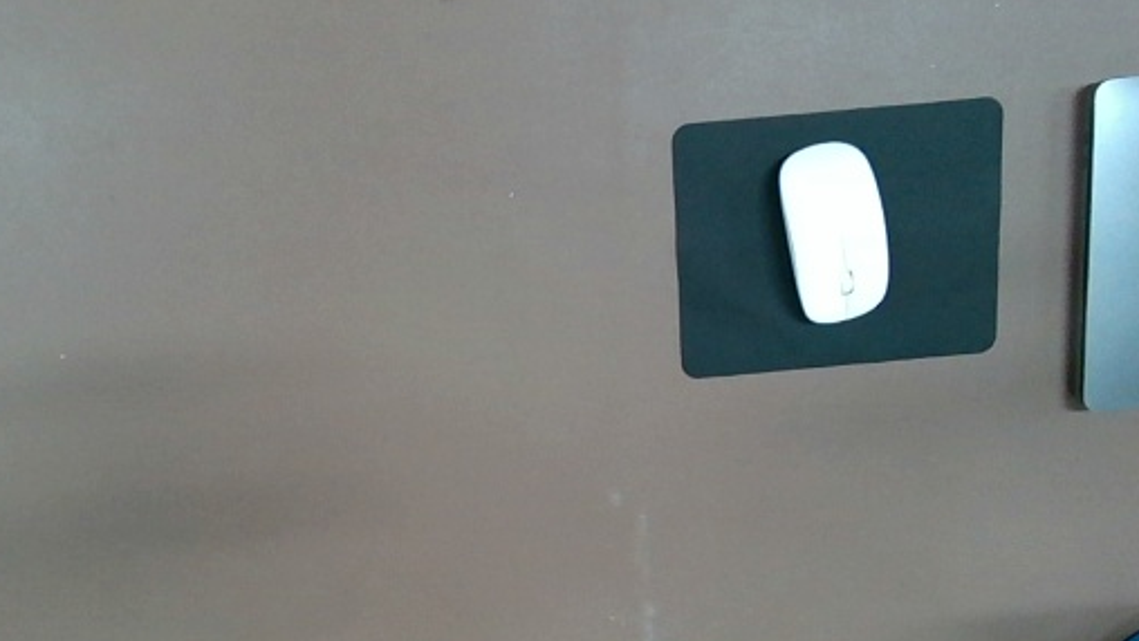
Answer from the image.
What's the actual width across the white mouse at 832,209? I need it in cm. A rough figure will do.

6

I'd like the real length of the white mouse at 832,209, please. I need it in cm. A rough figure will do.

11

